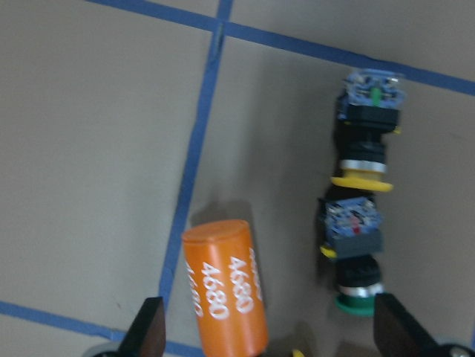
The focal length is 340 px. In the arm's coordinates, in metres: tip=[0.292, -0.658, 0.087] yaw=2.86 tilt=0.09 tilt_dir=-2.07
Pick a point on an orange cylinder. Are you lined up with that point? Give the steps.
Orange cylinder: at (220, 256)
Where the gripper would land: (257, 263)
Offset right in the picture: about -0.023 m
Offset up in the picture: about 0.009 m
Picture right, in the arm's axes = (cos(yaw), sin(yaw)) = (cos(2.86), sin(2.86)) = (-0.961, 0.278)
Picture up, in the arm's axes = (-sin(yaw), cos(yaw)) = (-0.278, -0.961)
Move = offset right * picture right + offset up * picture up = -0.023 * (-0.961, 0.278) + 0.009 * (-0.278, -0.961) = (0.020, -0.015) m
Target = tip + move = (0.292, -0.658) + (0.020, -0.015) = (0.312, -0.673) m
Length of the move = sqrt(0.020^2 + (-0.015)^2) = 0.025 m
Lined up (within 0.02 m)? 0.025 >= 0.02, so no
